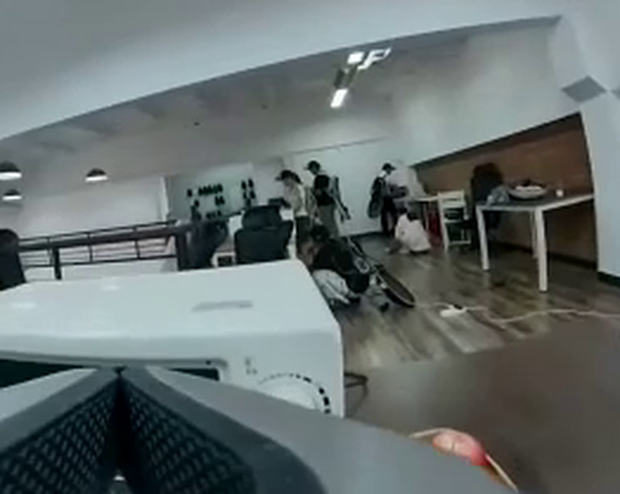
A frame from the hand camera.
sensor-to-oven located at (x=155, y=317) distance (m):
0.26
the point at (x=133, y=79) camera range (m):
2.45
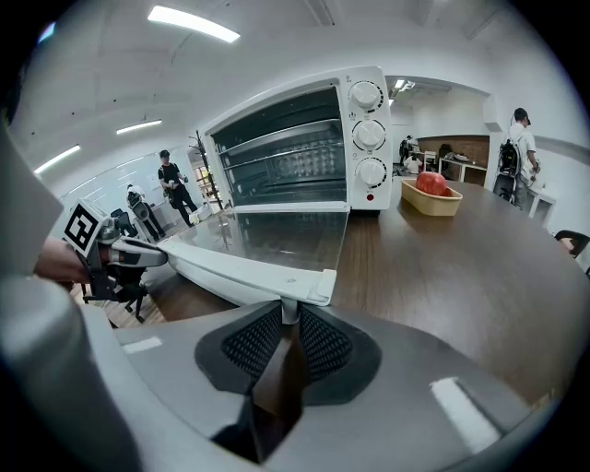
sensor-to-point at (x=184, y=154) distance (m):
3.65
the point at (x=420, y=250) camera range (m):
0.16
